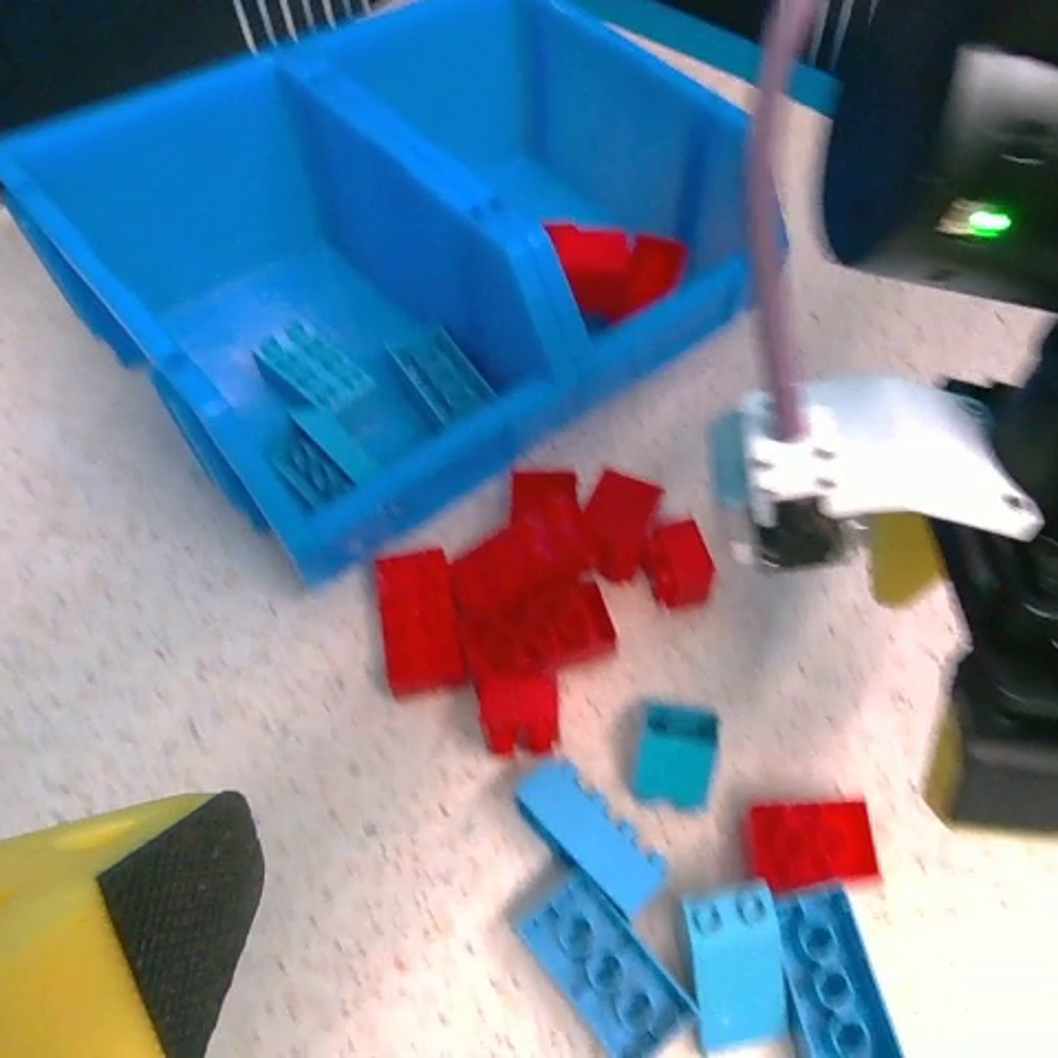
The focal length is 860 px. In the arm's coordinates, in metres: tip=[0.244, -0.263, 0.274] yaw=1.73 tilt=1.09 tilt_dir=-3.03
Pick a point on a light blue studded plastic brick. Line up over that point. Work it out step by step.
Light blue studded plastic brick: pixel (585, 946)
Spot straight below the gripper: (604, 1035)
Error right in the picture ≈ -0.009 m
Error up in the picture ≈ 0.028 m
Picture right, in the arm's axes = (cos(yaw), sin(yaw)) = (cos(1.73), sin(1.73)) = (-0.159, 0.987)
Picture up, in the arm's axes = (-sin(yaw), cos(yaw)) = (-0.987, -0.159)
Move = error right × picture right + error up × picture up = -0.009 × (-0.159, 0.987) + 0.028 × (-0.987, -0.159) = (-0.026, -0.013) m
Goal = tip + move = (0.244, -0.263) + (-0.026, -0.013) = (0.218, -0.276) m
Distance to move = √((-0.026)² + (-0.013)²) = 0.029 m
Lined up before the move (within 0.02 m)? 0.029 ≥ 0.02, so no
